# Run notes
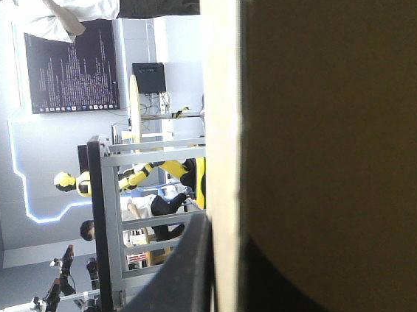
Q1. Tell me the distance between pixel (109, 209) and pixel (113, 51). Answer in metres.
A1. roughly 3.23m

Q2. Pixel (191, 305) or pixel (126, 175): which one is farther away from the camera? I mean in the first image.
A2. Pixel (126, 175) is the farther one.

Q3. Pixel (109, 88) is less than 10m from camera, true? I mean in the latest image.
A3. Yes.

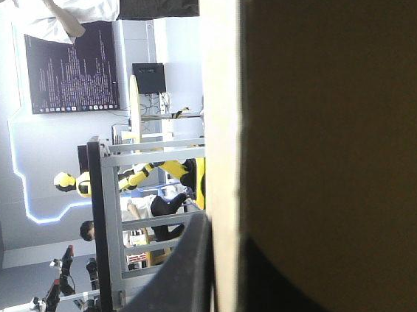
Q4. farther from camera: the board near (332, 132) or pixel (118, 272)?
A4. Pixel (118, 272) sits farther back.

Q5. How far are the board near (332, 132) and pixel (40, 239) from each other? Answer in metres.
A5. About 5.05m, straight-line.

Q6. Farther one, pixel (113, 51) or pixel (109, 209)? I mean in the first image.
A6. It's pixel (113, 51).

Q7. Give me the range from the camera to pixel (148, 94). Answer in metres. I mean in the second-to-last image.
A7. 4.51m or so.

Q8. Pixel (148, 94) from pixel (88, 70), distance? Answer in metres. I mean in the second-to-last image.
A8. About 0.75m apart.

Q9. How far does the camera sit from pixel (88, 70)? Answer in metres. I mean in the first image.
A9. Its depth is about 4.26m.

